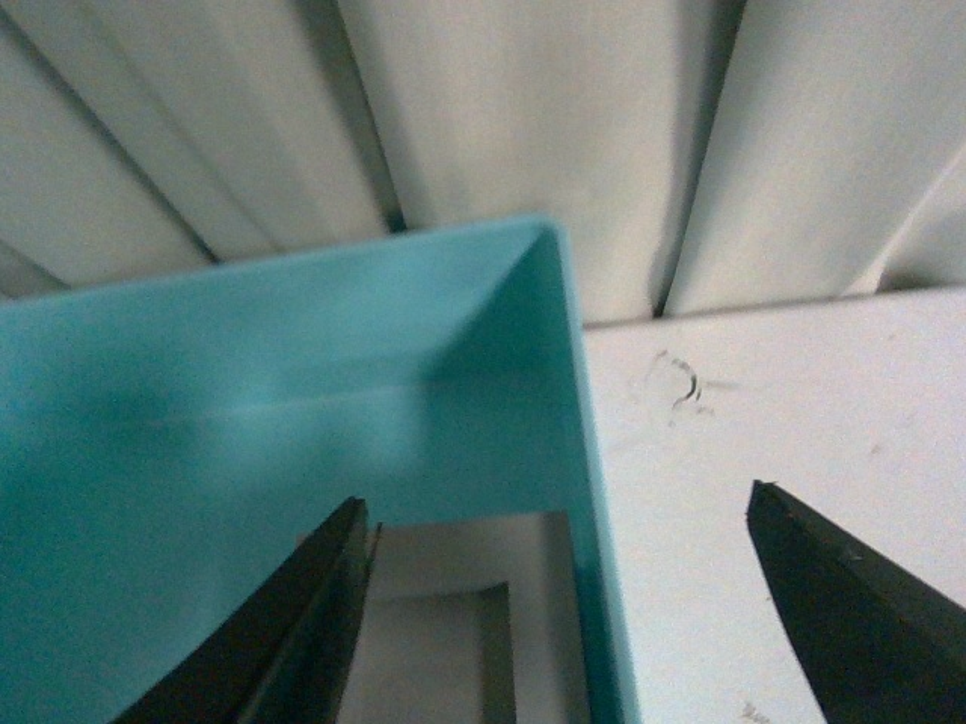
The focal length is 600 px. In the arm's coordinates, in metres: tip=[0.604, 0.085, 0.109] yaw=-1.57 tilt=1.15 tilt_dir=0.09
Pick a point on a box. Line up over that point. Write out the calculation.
Box: pixel (192, 418)
Spot straight below the gripper: (569, 628)
Gap right in the image ≈ -0.207 m
Gap up in the image ≈ 0.130 m
Image right, in the arm's axes = (cos(yaw), sin(yaw)) = (cos(-1.57), sin(-1.57)) = (0.001, -1.000)
Image up, in the arm's axes = (-sin(yaw), cos(yaw)) = (1.000, 0.001)
Move = gap right × image right + gap up × image up = -0.207 × (0.001, -1.000) + 0.130 × (1.000, 0.001) = (0.130, 0.207) m
Goal = tip + move = (0.604, 0.085) + (0.130, 0.207) = (0.734, 0.292) m
Length of the move = √(0.130² + 0.207²) = 0.244 m
Lined up before moving (within 0.02 m)? 0.244 ≥ 0.02, so no
